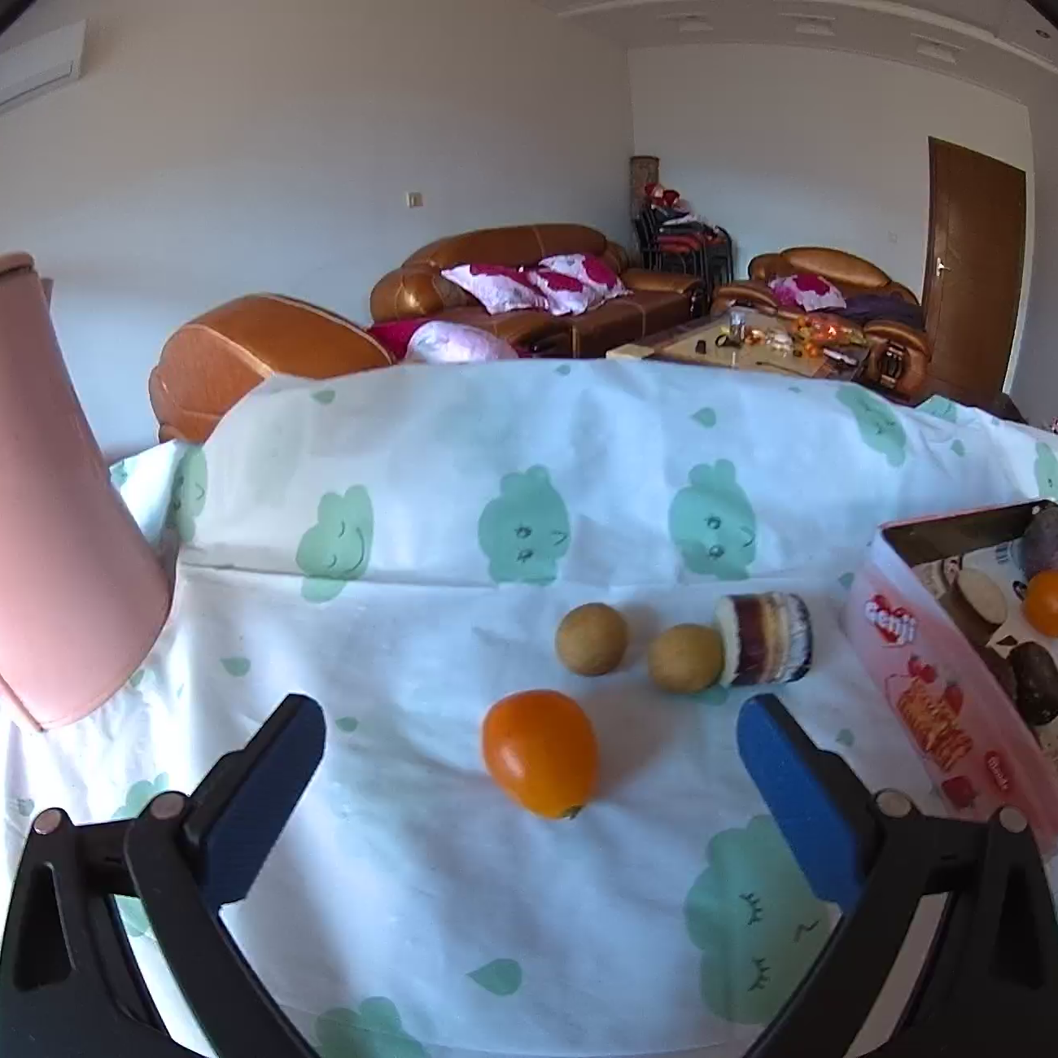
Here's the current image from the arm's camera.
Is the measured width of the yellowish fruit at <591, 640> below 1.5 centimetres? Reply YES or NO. NO
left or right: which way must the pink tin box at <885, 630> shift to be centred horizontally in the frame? left
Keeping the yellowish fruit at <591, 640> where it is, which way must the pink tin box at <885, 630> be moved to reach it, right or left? left
